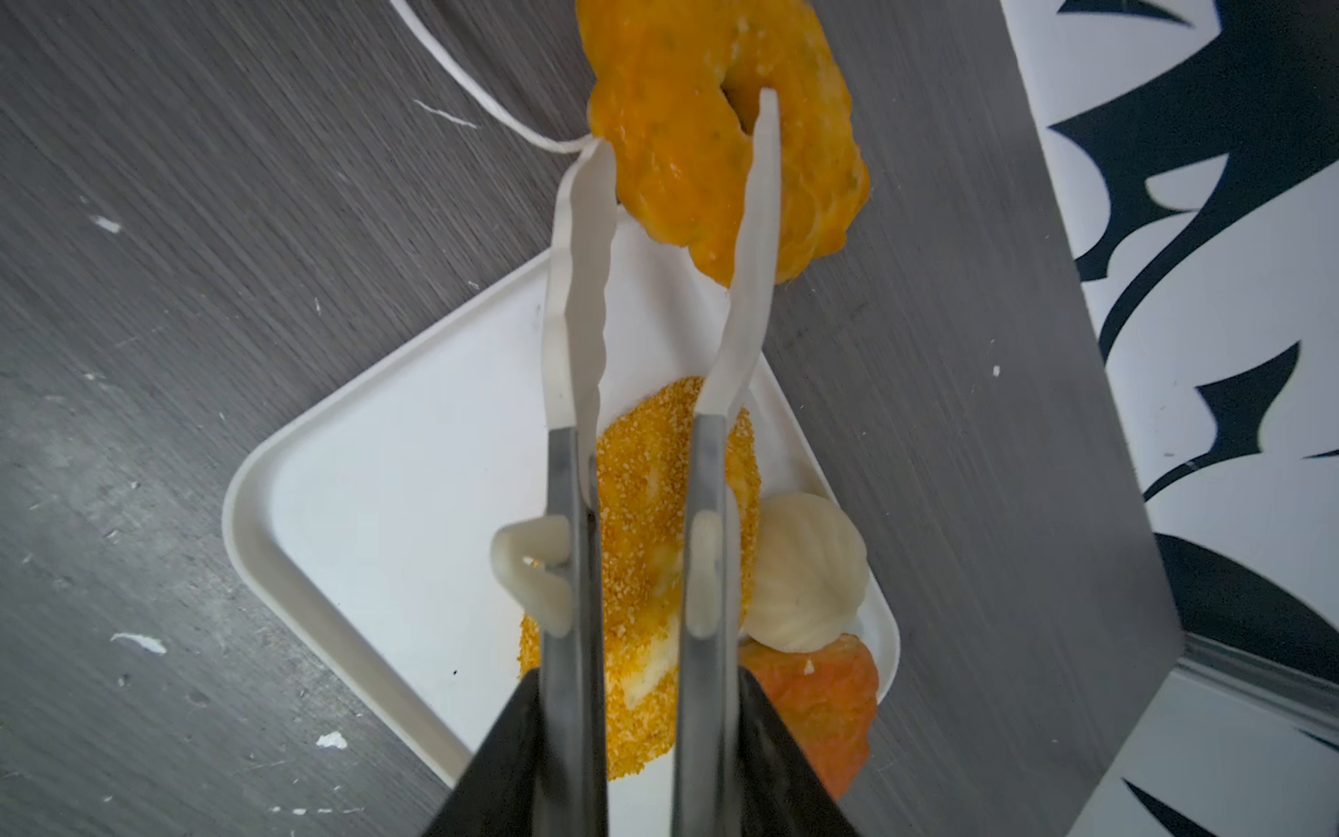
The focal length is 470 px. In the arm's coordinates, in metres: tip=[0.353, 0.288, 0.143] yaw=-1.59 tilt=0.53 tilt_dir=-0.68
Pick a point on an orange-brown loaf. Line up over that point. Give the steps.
Orange-brown loaf: at (811, 696)
Spot straight below the gripper: (634, 690)
Gap right in the image ≈ 0.137 m
Gap up in the image ≈ -0.094 m
Image right, in the arm's axes = (cos(yaw), sin(yaw)) = (cos(-1.59), sin(-1.59)) = (-0.019, -1.000)
Image up, in the arm's axes = (-sin(yaw), cos(yaw)) = (1.000, -0.019)
Move = gap right × image right + gap up × image up = 0.137 × (-0.019, -1.000) + (-0.094) × (1.000, -0.019) = (-0.097, -0.135) m
Goal = tip + move = (0.353, 0.288) + (-0.097, -0.135) = (0.256, 0.153) m
Distance to move = √((-0.097)² + (-0.135)²) = 0.166 m
Already lined up (within 0.02 m)? 0.166 ≥ 0.02, so no
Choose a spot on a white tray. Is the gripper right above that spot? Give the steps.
White tray: at (377, 492)
Spot straight below the gripper: (634, 690)
Gap right in the image ≈ -0.065 m
Gap up in the image ≈ 0.019 m
Image right, in the arm's axes = (cos(yaw), sin(yaw)) = (cos(-1.59), sin(-1.59)) = (-0.019, -1.000)
Image up, in the arm's axes = (-sin(yaw), cos(yaw)) = (1.000, -0.019)
Move = gap right × image right + gap up × image up = -0.065 × (-0.019, -1.000) + 0.019 × (1.000, -0.019) = (0.020, 0.065) m
Goal = tip + move = (0.353, 0.288) + (0.020, 0.065) = (0.373, 0.353) m
Distance to move = √(0.020² + 0.065²) = 0.068 m
Lined up (within 0.02 m)? 0.068 ≥ 0.02, so no
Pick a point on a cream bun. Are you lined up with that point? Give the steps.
Cream bun: at (804, 572)
Spot straight below the gripper: (634, 690)
Gap right in the image ≈ 0.117 m
Gap up in the image ≈ -0.025 m (as if seen from straight overhead; perspective puts the point's pixel above the landing spot)
Image right, in the arm's axes = (cos(yaw), sin(yaw)) = (cos(-1.59), sin(-1.59)) = (-0.019, -1.000)
Image up, in the arm's axes = (-sin(yaw), cos(yaw)) = (1.000, -0.019)
Move = gap right × image right + gap up × image up = 0.117 × (-0.019, -1.000) + (-0.025) × (1.000, -0.019) = (-0.027, -0.117) m
Goal = tip + move = (0.353, 0.288) + (-0.027, -0.117) = (0.326, 0.171) m
Distance to move = √((-0.027)² + (-0.117)²) = 0.120 m
Lined up (within 0.02 m)? 0.120 ≥ 0.02, so no
